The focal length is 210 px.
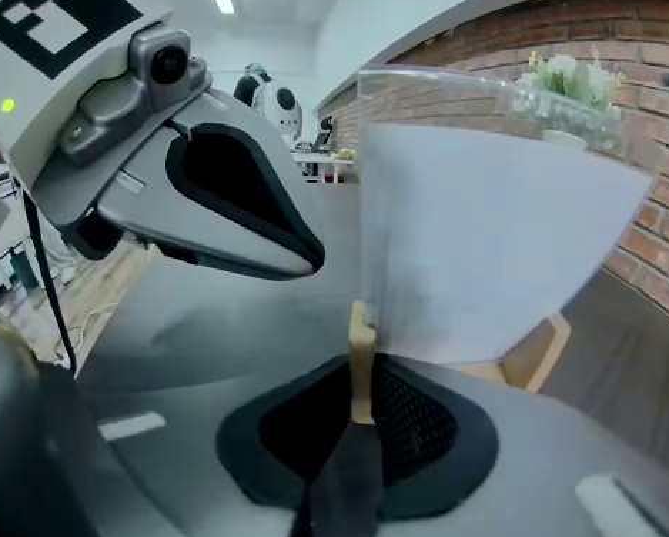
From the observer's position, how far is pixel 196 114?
8.7 cm

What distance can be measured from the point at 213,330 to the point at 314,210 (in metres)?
0.141

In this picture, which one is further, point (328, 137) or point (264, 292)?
point (328, 137)

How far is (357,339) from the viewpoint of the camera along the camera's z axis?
10.7cm

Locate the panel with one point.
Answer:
[484, 247]

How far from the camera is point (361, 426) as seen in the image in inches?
4.64

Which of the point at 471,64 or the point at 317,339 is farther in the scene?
the point at 471,64

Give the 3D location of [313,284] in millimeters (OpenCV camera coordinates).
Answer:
(-24, 18, 240)

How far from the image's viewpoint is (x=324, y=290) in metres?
0.233

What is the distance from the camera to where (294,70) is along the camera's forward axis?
2971 mm

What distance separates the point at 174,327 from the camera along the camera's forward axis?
0.572 ft

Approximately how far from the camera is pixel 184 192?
0.084 metres

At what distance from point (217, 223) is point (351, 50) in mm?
2031

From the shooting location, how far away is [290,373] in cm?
15.0

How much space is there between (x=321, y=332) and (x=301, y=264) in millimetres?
95

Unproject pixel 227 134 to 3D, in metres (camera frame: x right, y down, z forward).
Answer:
(-0.056, -0.066, 0.094)

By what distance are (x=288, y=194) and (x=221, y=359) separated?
0.133 metres

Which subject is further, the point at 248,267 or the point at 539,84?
the point at 539,84
